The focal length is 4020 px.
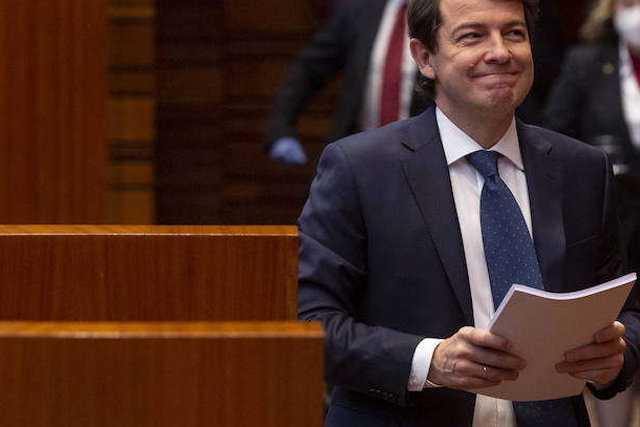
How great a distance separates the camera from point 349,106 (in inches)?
482

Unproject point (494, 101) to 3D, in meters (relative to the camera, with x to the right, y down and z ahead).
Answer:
(0.24, -0.16, 5.57)

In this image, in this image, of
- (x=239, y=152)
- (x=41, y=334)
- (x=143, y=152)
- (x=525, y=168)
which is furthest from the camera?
(x=239, y=152)

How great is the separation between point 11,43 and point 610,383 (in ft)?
22.2

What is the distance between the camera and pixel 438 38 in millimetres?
5693

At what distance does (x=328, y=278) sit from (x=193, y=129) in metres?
13.7

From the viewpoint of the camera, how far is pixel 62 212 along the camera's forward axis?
12561mm

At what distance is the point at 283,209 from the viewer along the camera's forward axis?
19.6 meters

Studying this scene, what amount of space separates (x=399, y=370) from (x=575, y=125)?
22.1 feet

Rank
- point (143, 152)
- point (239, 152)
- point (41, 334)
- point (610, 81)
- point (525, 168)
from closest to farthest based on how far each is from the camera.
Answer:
point (41, 334) → point (525, 168) → point (610, 81) → point (143, 152) → point (239, 152)

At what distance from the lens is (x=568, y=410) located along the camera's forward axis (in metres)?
5.61

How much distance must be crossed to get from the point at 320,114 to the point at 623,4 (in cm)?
767

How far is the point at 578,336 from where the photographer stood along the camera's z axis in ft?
16.9

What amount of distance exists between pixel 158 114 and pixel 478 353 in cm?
1428

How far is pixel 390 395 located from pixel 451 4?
0.59m

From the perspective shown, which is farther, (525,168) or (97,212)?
(97,212)

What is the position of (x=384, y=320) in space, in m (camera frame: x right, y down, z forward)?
(0.09, 0.15, 5.68)

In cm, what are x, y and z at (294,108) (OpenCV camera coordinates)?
(-8, -33, 1258)

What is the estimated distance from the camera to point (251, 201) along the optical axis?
19617mm

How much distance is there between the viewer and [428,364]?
5.33 metres

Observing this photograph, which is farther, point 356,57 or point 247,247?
point 356,57

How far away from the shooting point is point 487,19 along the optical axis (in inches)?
220

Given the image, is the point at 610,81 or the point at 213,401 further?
the point at 610,81
